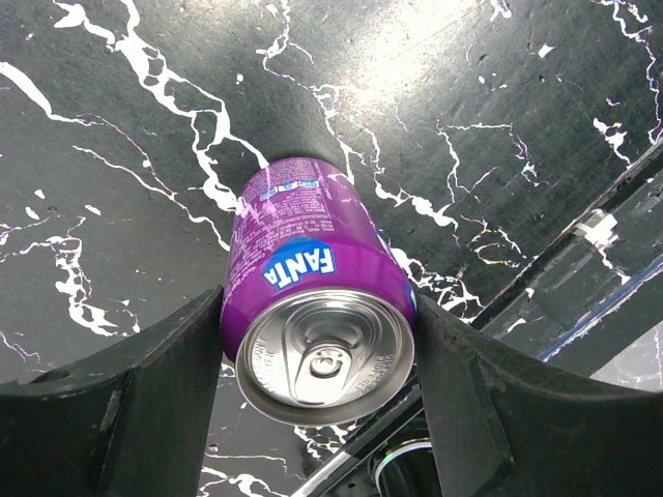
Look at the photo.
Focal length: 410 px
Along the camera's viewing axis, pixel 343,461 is 33.0 cm out.
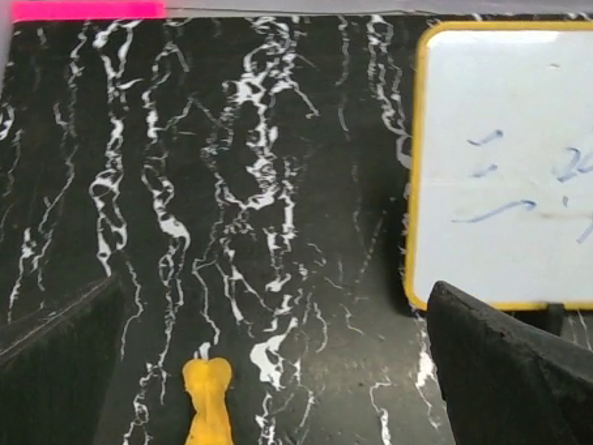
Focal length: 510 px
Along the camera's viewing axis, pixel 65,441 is 10.8 cm out.
